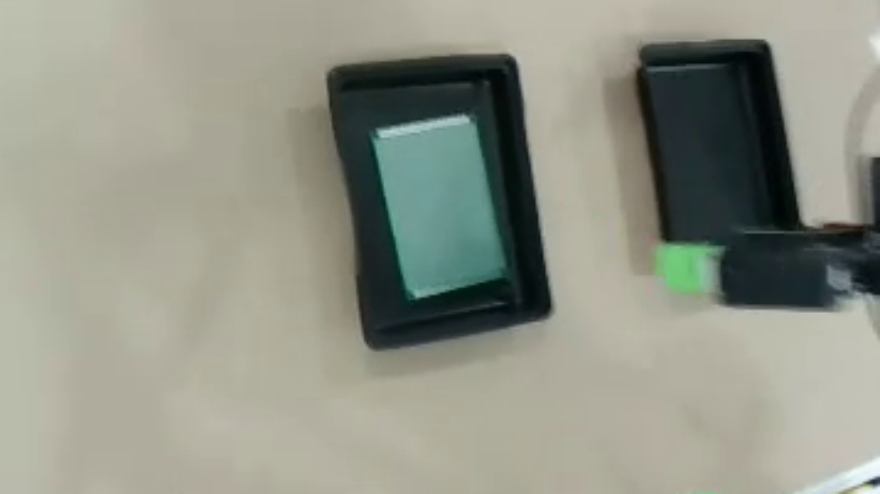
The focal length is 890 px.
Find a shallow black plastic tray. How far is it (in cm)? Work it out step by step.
Position in the image: (399, 89)
Edges: (420, 60), (459, 335)
Size in the image = √((459 - 420)² + (335 - 60)²) = 278 px
Physical size ≈ 18.9 cm
Depth = focal length · physical size / size in the image = 890 · 18.9 / 278 = 60.5 cm
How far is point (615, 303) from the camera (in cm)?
67.1
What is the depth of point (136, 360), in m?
0.55
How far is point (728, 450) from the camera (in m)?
0.70
